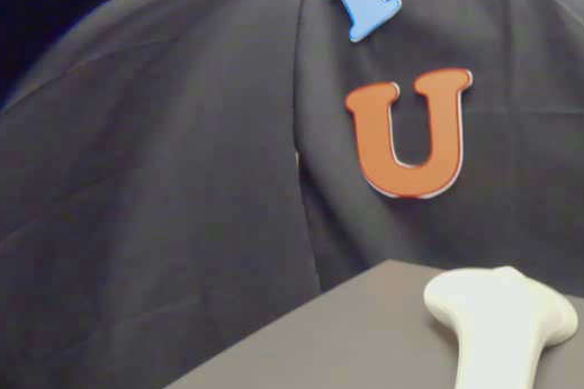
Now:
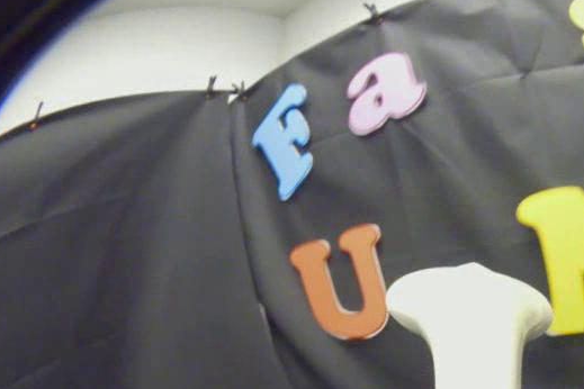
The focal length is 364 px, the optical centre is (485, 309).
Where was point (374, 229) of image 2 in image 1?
[465, 75]
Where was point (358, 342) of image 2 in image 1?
[409, 202]
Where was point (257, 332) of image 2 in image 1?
[284, 182]
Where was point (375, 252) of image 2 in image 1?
[460, 99]
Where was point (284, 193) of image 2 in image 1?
[355, 35]
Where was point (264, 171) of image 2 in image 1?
[337, 16]
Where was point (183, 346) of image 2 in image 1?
[187, 200]
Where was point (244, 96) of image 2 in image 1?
out of view
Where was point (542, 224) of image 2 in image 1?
out of view
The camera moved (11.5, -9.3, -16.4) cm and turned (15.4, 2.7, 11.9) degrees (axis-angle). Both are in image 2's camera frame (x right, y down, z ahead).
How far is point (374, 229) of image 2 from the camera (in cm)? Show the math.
In image 1: (465, 75)
Lens distortion: too large to triangulate
Depth by eye ≈ 74.3 cm
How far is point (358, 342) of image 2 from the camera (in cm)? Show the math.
In image 1: (409, 202)
Lens distortion: too large to triangulate
Depth by eye ≈ 84.8 cm
